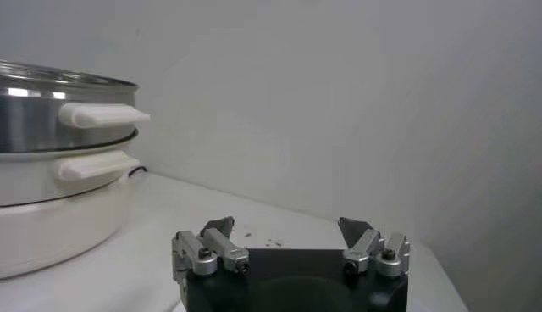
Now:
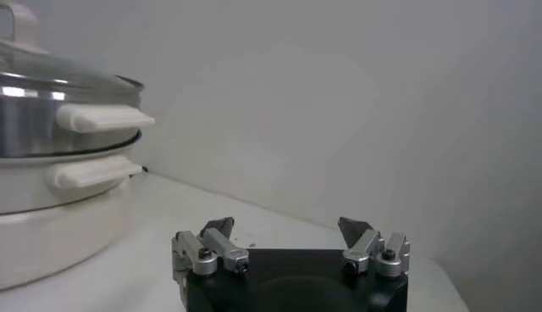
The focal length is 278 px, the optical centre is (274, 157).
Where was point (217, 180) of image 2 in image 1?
[213, 176]
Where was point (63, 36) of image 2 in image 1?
[61, 42]
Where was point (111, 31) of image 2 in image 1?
[107, 36]
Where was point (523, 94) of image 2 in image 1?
[502, 82]
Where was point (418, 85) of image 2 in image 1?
[403, 77]
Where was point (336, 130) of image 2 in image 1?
[326, 124]
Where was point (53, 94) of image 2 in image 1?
[55, 94]
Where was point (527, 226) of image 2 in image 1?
[511, 209]
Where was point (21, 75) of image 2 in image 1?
[24, 77]
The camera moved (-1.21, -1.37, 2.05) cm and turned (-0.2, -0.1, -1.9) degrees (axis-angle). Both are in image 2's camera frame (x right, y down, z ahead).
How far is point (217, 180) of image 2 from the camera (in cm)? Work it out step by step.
In image 1: (213, 176)
Lens distortion: small
Without the rotation = (213, 176) rotated by (0.2, 0.1, 1.9) degrees = (213, 173)
Parallax in y = 173 - 180 = -7 px, too small to triangulate
Depth ≈ 63.0 cm
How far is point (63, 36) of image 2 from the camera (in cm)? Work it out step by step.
In image 1: (61, 42)
Lens distortion: small
Without the rotation = (61, 42) rotated by (0.2, 0.1, 1.9) degrees = (65, 34)
Parallax in x = 65 - 63 = 2 px, too small to triangulate
Depth ≈ 66.8 cm
